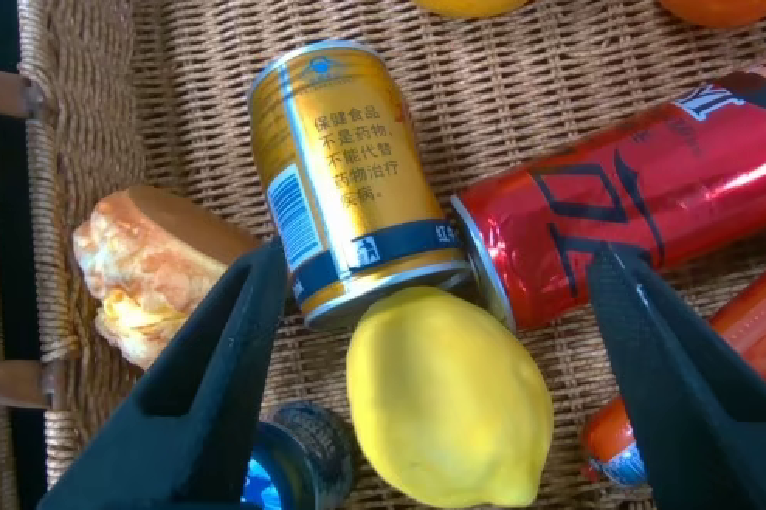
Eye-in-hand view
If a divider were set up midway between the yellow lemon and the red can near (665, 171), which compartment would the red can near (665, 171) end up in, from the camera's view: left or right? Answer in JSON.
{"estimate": "right"}
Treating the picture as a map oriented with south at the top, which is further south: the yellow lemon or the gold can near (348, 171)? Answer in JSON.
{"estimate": "the gold can"}
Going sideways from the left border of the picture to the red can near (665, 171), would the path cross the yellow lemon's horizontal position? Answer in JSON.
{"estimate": "yes"}
